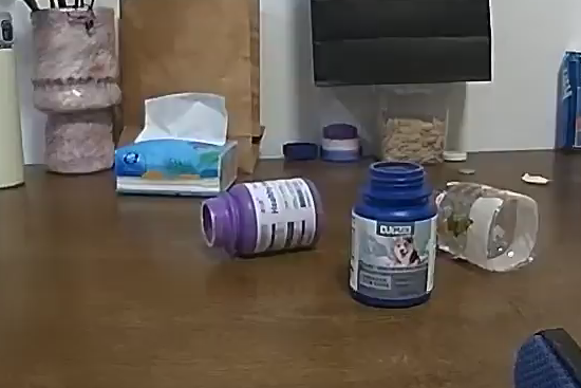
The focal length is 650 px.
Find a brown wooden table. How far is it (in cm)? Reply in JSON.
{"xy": [135, 377], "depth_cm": 36.5}
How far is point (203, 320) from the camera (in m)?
0.445
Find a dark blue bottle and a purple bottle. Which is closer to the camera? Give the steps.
Dark blue bottle: at (392, 235), depth ≈ 44.0 cm
Purple bottle: at (262, 216), depth ≈ 54.7 cm
Depths: 44.0 < 54.7
Answer: dark blue bottle
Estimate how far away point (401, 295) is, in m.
0.446
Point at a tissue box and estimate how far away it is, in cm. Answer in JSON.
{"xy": [176, 158], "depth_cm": 77.4}
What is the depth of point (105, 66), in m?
0.906
